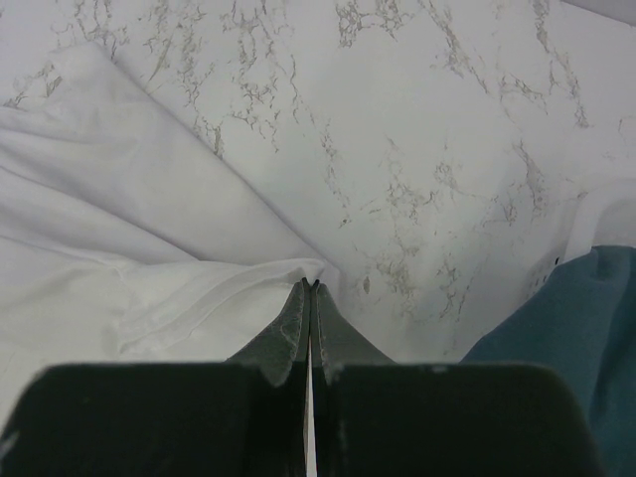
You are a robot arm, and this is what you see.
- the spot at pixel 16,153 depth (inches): 12.6
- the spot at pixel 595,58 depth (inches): 15.0
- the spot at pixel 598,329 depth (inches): 8.2
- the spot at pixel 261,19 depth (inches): 14.3
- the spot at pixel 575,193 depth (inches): 13.8
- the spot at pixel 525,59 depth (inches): 14.8
